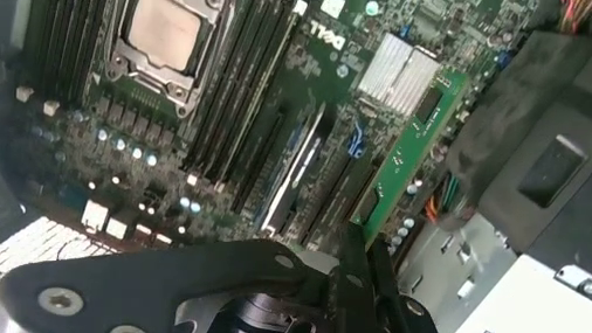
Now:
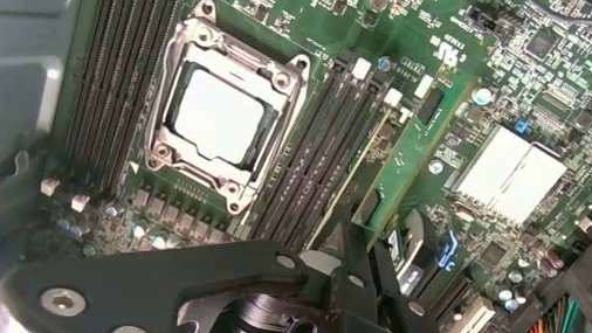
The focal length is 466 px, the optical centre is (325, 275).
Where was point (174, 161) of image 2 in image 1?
[130, 71]
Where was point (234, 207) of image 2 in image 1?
[182, 111]
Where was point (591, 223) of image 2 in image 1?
[466, 114]
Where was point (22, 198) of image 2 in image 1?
[1, 106]
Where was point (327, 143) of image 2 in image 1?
[253, 52]
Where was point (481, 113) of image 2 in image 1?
[374, 24]
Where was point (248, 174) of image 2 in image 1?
[191, 80]
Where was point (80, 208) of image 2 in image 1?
[51, 112]
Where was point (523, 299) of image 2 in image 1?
[420, 182]
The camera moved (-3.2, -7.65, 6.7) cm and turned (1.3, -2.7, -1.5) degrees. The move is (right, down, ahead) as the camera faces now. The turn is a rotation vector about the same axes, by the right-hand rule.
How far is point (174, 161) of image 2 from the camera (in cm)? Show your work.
Match in image 1: (130, 71)
Lens distortion: small
Without the rotation = (130, 71) rotated by (-1.3, 2.7, 1.5) degrees = (162, 82)
Shift in y = 82 - 161 = -79 px
Pixels from centre = 82 - 275 = -193 px
Depth = (focal length * move down - pixels from centre * move ahead) / shift = (466 * (-7.65) - (-193) * 6.7) / (-79) = (-3564.9 - (-1293.1)) / (-79) = -2271.8 / (-79) = 28.8 cm
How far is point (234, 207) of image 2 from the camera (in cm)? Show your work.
Match in image 1: (182, 111)
Lens distortion: small
Without the rotation = (182, 111) rotated by (-1.3, 2.7, 1.5) degrees = (211, 122)
Shift in y = 122 - 207 = -85 px
Pixels from centre = 122 - 275 = -153 px
Depth = (focal length * move down - pixels from centre * move ahead) / shift = (466 * (-7.65) - (-153) * 6.7) / (-85) = (-3564.9 - (-1025.1)) / (-85) = -2539.8 / (-85) = 29.9 cm
